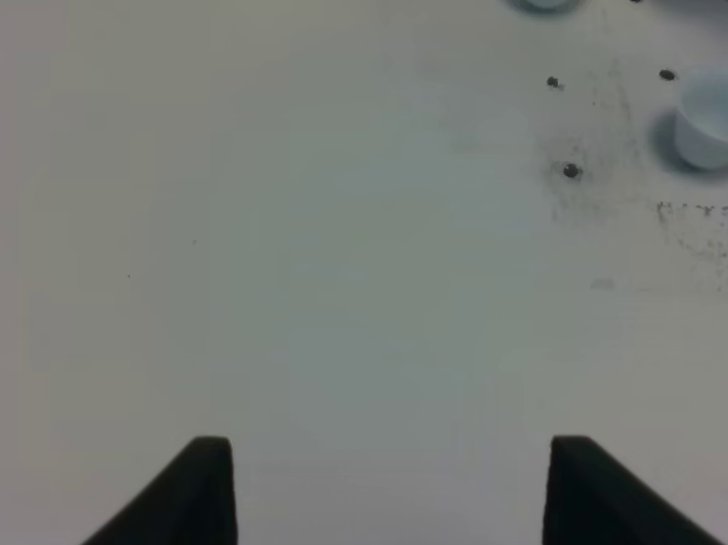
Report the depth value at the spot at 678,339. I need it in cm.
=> 39.3 centimeters
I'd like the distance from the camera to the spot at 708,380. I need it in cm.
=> 38.0 centimeters
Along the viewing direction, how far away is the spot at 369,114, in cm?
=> 47.3 centimeters
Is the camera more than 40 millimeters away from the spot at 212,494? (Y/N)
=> Y
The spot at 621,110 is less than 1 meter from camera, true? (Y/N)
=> Y
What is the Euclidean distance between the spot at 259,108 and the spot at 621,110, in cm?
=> 22.8 centimeters
